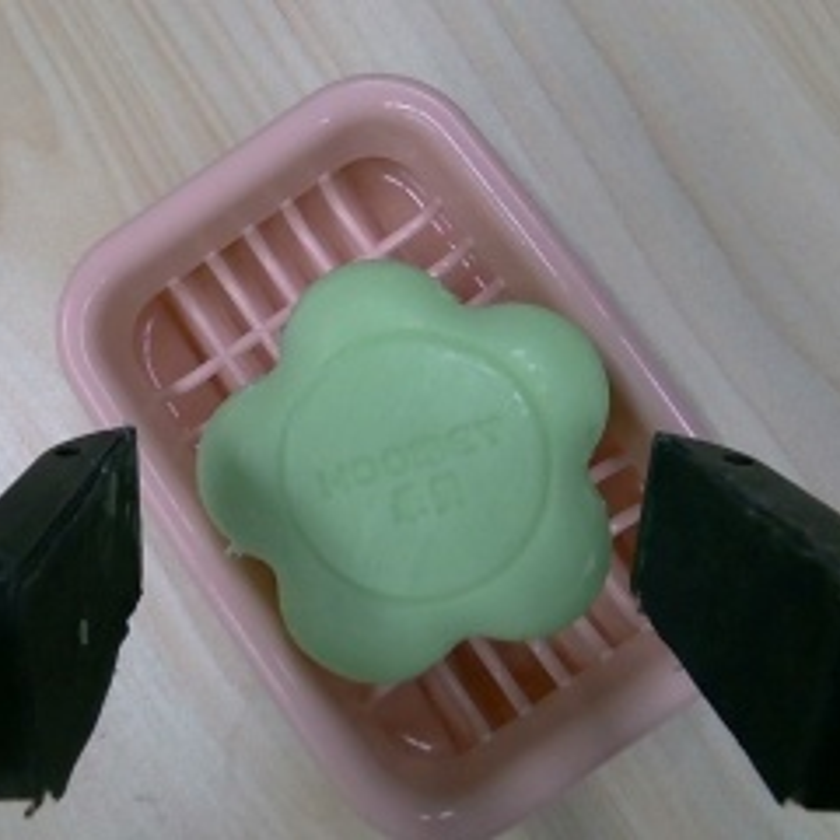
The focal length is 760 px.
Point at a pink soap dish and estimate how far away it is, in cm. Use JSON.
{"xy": [369, 180], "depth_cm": 14.2}
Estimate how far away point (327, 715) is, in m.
0.126
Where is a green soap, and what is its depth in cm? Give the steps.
Location: (393, 456)
Edge pixels: (402, 264), (402, 677)
Span in the image = 677 − 264 = 413 px
Physical span ≈ 6.0 cm
Distance from the camera = focal length × physical span / span in the image = 760 × 6.0 / 413 = 11.0 cm
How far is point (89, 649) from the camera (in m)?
0.074
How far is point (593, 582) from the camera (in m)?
0.108
